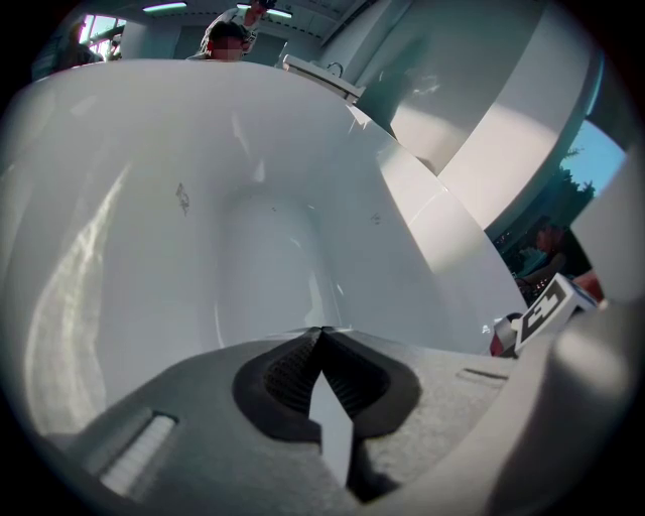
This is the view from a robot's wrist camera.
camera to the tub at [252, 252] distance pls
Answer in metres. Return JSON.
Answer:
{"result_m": 0.470}
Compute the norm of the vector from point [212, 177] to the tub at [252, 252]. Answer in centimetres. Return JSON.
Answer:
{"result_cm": 30.0}
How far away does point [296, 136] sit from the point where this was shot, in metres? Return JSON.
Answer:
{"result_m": 0.530}
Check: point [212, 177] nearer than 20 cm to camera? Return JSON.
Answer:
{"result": false}
